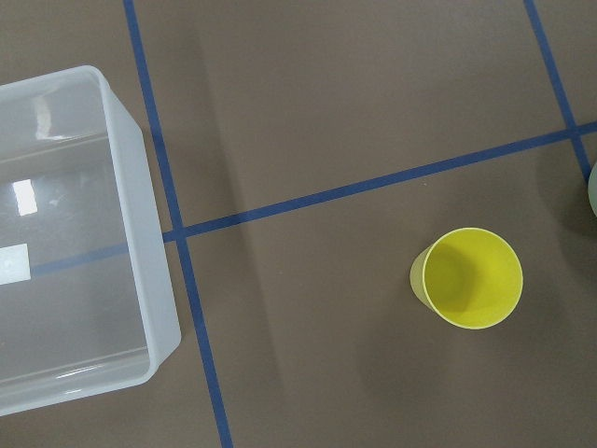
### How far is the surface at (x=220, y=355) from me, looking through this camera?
0.417 meters

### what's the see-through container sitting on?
brown surface with blue lines

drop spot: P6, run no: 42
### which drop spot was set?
drop spot P6

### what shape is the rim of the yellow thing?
The rim is round.

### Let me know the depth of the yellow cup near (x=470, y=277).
0.398 meters

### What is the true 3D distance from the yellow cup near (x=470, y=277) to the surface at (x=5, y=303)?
0.448 meters

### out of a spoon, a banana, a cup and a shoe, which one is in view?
cup

